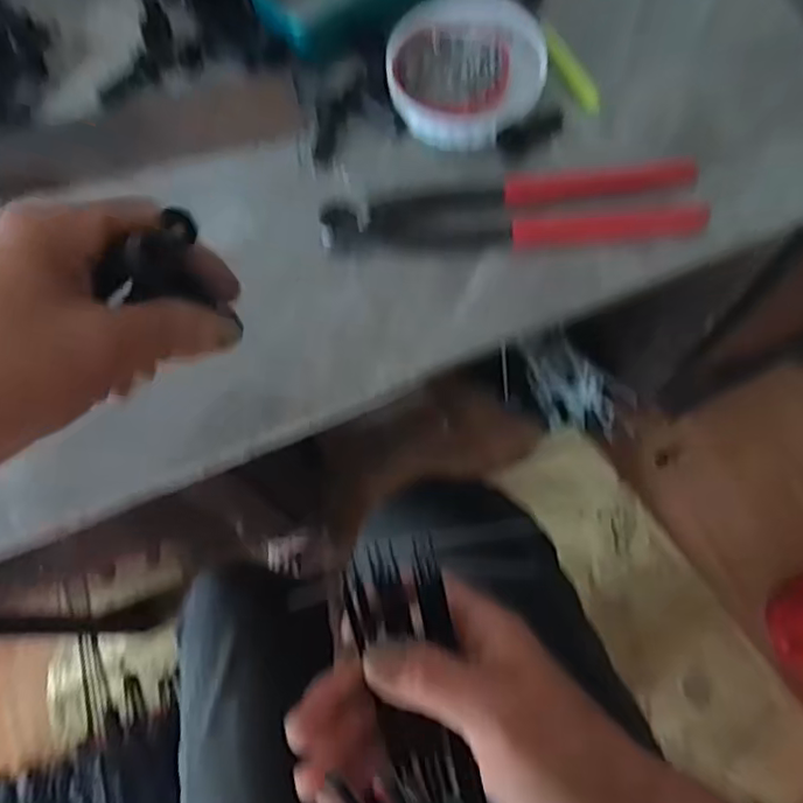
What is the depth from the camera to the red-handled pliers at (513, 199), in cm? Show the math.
Edge pixels: (320, 238), (701, 202)
Real span across the line of sight: about 20.4 cm
Span in the image = sqrt((701 - 320)^2 + (238 - 202)^2) = 383 px
Focal length: about 670 px
Distance from the camera = focal length * real span / span in the image = 670 * 20.4 / 383 = 35.7 cm
